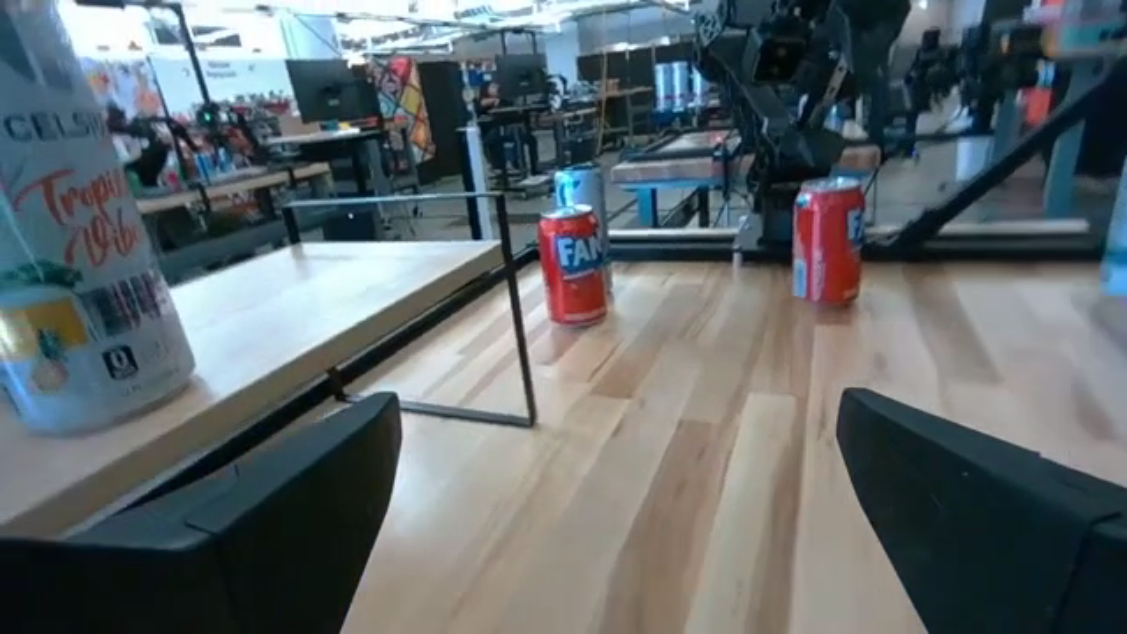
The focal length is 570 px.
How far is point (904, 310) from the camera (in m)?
0.56
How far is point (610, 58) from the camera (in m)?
4.68
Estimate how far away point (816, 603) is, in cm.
26.7
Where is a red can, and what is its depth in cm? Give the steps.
Location: (573, 256)
Edges: (566, 208), (582, 325)
Apparent size = √((582 - 566)² + (325 - 208)²) = 118 px
True size ≈ 12.4 cm
Depth = focal length × true size / apparent size = 570 × 12.4 / 118 = 59.9 cm
